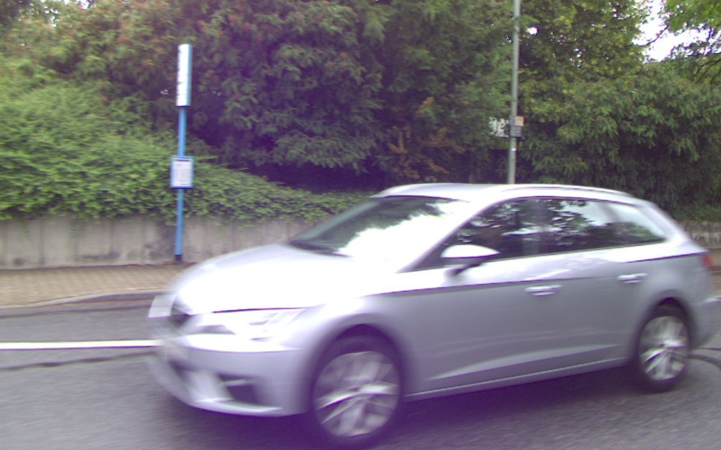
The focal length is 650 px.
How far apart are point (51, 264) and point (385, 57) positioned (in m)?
6.95

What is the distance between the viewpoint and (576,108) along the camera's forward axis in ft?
45.6

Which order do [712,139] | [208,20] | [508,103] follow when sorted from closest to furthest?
1. [208,20]
2. [508,103]
3. [712,139]

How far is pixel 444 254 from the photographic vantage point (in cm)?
428

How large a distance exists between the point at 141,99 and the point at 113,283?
389 cm

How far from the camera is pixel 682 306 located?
5181 mm

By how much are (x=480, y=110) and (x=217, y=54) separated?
16.0 feet

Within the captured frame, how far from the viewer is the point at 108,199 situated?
910cm

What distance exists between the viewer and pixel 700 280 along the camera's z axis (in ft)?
17.6

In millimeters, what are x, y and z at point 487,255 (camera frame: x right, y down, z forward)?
(791, 179, 4283)

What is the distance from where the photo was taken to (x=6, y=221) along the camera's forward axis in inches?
336

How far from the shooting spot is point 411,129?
1222 cm

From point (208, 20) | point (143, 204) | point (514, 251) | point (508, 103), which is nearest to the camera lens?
point (514, 251)

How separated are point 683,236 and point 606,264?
3.47 ft

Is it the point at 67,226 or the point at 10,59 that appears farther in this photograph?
the point at 10,59

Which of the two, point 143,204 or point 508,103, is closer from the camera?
point 143,204

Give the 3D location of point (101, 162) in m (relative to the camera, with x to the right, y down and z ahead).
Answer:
(-3.87, -0.89, 9.18)

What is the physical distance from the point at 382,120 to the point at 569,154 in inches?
162

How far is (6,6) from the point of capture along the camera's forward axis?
12.5 metres

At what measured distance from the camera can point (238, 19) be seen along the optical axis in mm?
9853

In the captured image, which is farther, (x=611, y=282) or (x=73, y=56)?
(x=73, y=56)

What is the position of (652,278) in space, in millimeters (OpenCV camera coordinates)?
(2033, 345, 4943)

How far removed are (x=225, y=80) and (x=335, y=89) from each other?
190cm
